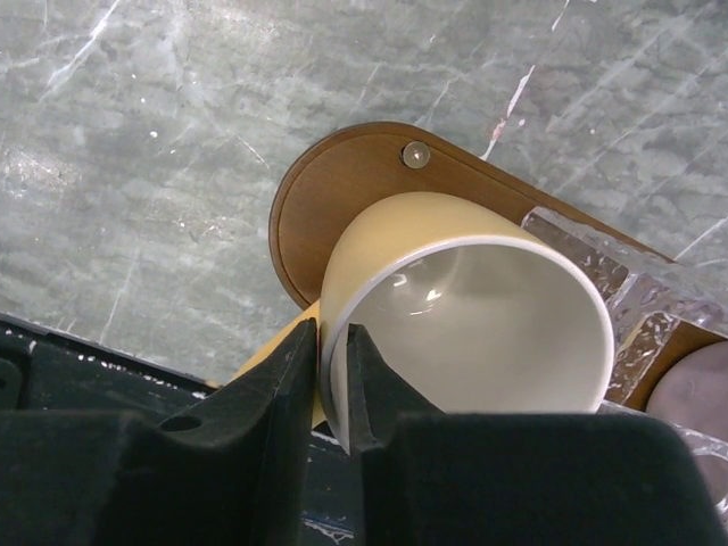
Estimate how far from the lens pixel 339,93 is. No need to be exact.
~228mm

Can you tell how far pixel 286,258 is from the camera? No need to be exact.
~224mm

How far back from the lens is pixel 288,257? No need to be exact.
~223mm

Of pixel 242,214 and pixel 726,469, which is a longer way from the camera?
pixel 242,214

Are the camera and pixel 506,181 separated by more than 100mm?
yes

How far away does pixel 422,329 sit from the point where this was shot? No need to be exact.
~204mm

